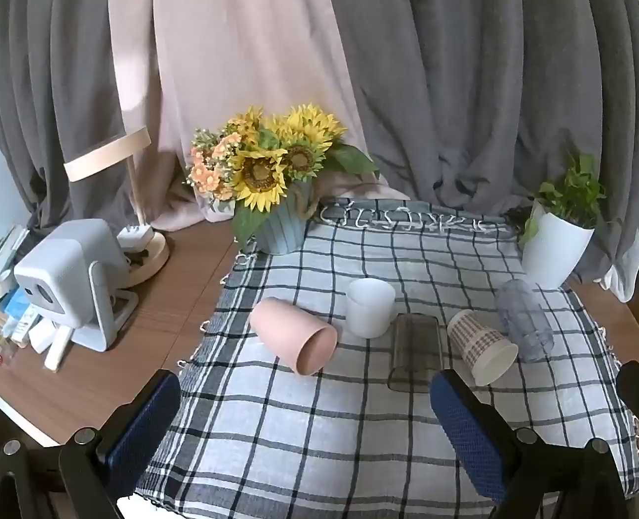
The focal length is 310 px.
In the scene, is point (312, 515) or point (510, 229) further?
point (510, 229)

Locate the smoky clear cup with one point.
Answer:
(414,357)

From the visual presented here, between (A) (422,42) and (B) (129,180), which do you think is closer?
(A) (422,42)

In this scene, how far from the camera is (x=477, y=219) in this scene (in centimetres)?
62.6

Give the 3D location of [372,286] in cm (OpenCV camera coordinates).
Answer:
(7.4, 3.7, 42.3)

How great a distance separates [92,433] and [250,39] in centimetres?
62.0

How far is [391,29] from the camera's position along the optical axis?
0.404 m

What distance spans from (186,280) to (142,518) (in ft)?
1.394

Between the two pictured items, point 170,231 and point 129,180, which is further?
point 170,231

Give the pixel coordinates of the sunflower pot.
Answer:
[282,231]

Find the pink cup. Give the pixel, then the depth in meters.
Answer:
(294,340), 0.343 meters

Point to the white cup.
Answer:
(371, 307)

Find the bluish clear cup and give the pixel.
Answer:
[523,319]

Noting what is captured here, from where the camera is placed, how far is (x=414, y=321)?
17.17 inches

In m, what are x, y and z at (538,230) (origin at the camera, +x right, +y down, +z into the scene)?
(0.386, -0.059, 0.437)

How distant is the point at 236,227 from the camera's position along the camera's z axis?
0.479 m

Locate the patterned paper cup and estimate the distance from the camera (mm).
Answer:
(482, 347), 327 mm

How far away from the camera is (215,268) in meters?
0.572

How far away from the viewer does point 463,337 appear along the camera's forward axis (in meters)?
0.361

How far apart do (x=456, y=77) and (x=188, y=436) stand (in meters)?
0.710

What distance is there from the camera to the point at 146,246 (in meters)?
0.591

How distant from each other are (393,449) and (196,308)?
1.235 feet

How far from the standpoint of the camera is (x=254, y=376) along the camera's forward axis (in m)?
0.370
